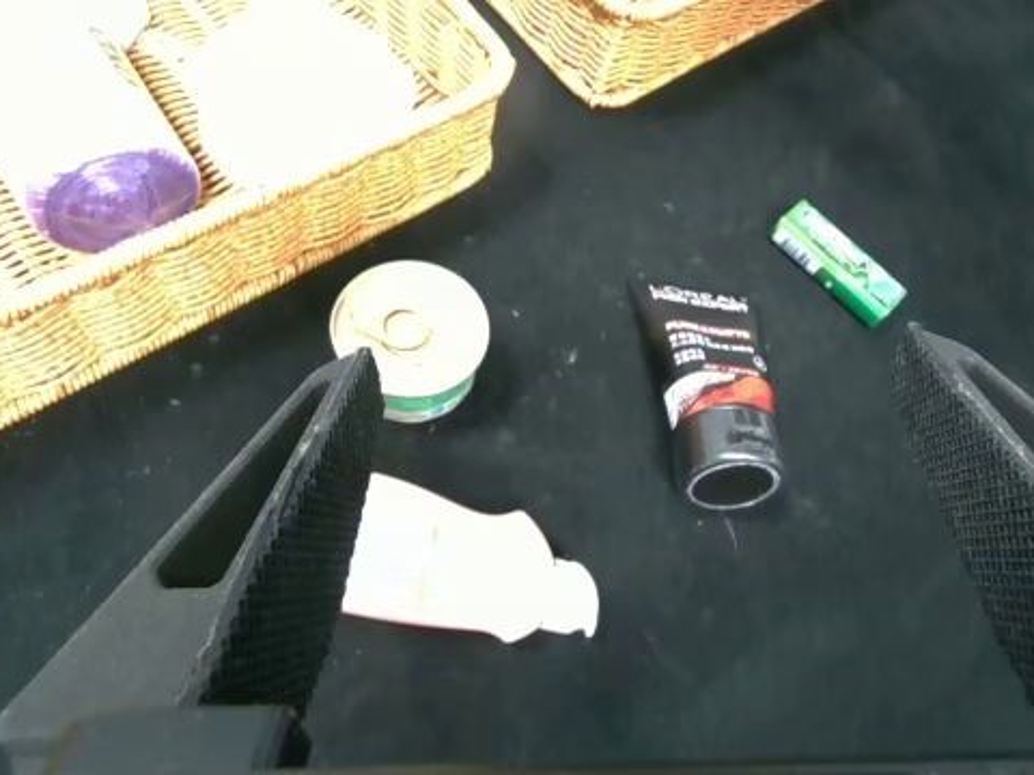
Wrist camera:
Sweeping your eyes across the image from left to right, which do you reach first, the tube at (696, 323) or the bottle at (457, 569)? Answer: The bottle
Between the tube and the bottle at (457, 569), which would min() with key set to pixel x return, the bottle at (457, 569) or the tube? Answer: The bottle
